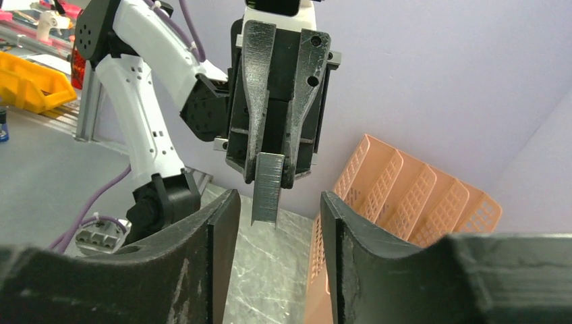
Q: Is pixel (x=479, y=223) nearer the camera than pixel (x=38, y=37) is? Write 1 for yes and 0 for no.
A: 1
Q: Depth reading at pixel (x=339, y=290)?
A: 3.8 inches
Q: Could you tell me how far apart pixel (x=440, y=176) and pixel (x=339, y=290) really are?
A: 26.7 inches
Q: Which is closer to where the photo was taken from, pixel (x=245, y=34) or pixel (x=432, y=41)?
A: Pixel (x=245, y=34)
